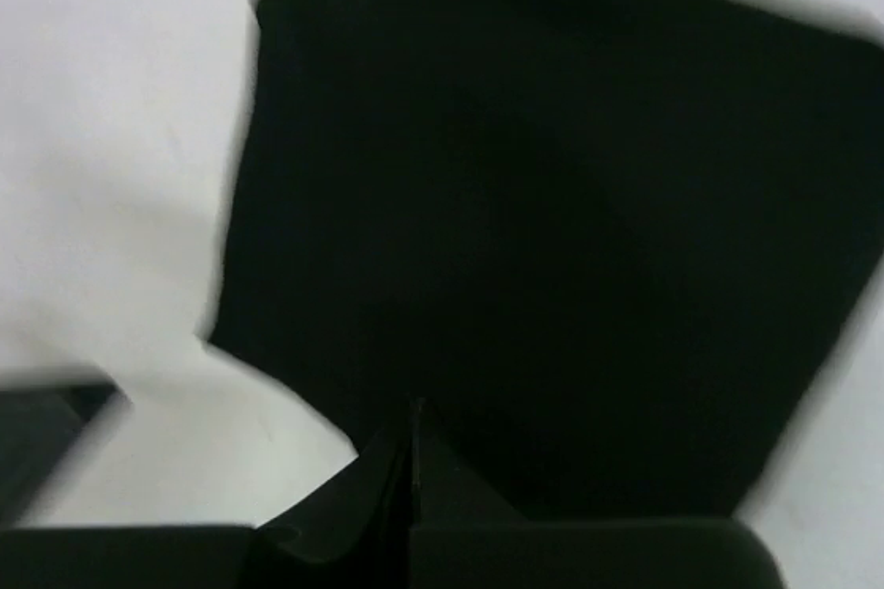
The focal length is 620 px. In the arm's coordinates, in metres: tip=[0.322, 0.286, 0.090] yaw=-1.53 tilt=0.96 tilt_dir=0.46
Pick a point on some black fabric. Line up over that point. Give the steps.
Black fabric: pixel (563, 197)
Where the gripper would land: (517, 387)
Gap right in the image: about 0.017 m
Gap up in the image: about 0.058 m
Image right, in the arm's axes = (cos(yaw), sin(yaw)) = (cos(-1.53), sin(-1.53)) = (0.041, -0.999)
Image up, in the arm's axes = (-sin(yaw), cos(yaw)) = (0.999, 0.041)
Move = gap right * image right + gap up * image up = 0.017 * (0.041, -0.999) + 0.058 * (0.999, 0.041) = (0.059, -0.015) m
New position = tip + move = (0.322, 0.286) + (0.059, -0.015) = (0.381, 0.271) m
Length of the move = sqrt(0.059^2 + (-0.015)^2) = 0.061 m
Lined up to begin with (within 0.02 m)? 0.061 >= 0.02, so no
